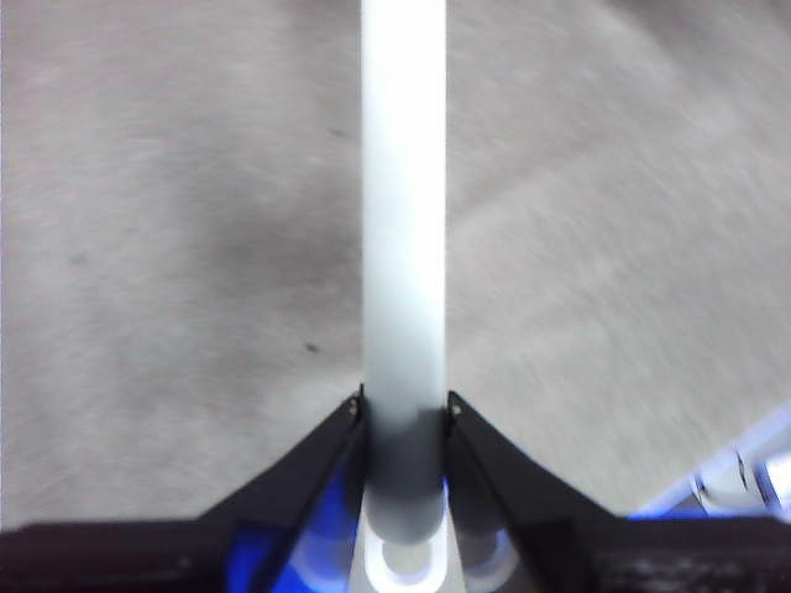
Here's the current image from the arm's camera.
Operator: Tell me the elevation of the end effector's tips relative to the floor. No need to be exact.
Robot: 6 inches.
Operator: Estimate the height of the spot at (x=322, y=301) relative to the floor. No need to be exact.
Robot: 0 inches.
